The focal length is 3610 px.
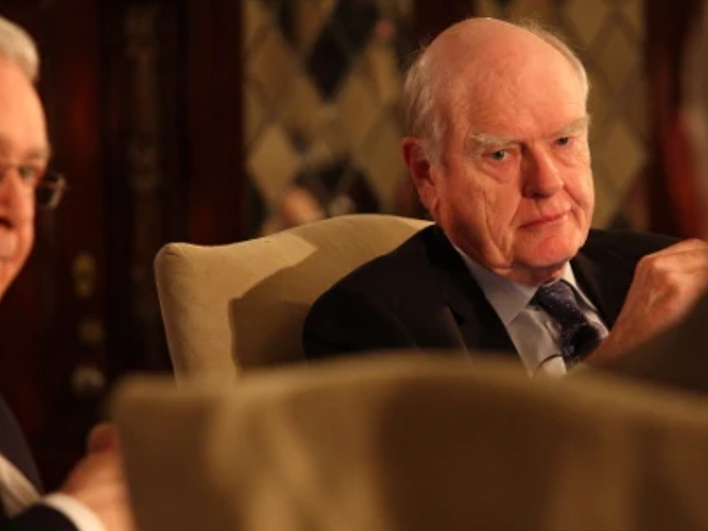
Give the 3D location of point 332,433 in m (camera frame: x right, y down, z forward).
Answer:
(-0.01, 0.09, 1.94)

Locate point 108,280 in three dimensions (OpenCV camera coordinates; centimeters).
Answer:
(-60, 4, 887)

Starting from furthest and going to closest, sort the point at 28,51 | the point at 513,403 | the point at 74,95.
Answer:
the point at 74,95 → the point at 28,51 → the point at 513,403

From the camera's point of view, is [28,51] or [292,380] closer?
[292,380]

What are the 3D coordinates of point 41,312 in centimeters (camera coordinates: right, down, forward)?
(-75, 11, 866)

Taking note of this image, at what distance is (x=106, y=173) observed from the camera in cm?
889

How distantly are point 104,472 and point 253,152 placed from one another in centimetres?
604

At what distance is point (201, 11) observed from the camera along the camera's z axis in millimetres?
8898

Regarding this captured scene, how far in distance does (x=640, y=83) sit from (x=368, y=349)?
4959 mm

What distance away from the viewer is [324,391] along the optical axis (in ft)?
6.37

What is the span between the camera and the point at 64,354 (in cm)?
874

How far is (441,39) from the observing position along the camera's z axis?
504 cm

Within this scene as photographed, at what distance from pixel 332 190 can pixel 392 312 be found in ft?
15.2

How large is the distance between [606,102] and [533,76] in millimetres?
4484

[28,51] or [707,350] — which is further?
[28,51]

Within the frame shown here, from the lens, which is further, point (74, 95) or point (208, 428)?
point (74, 95)

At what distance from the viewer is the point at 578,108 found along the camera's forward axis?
16.3 feet

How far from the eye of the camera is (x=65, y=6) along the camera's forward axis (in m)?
8.57

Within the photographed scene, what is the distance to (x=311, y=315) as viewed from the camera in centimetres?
461

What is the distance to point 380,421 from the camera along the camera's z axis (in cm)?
192

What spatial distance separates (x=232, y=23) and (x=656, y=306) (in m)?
4.78

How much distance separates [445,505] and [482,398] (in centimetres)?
7

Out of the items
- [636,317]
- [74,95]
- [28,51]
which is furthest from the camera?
[74,95]
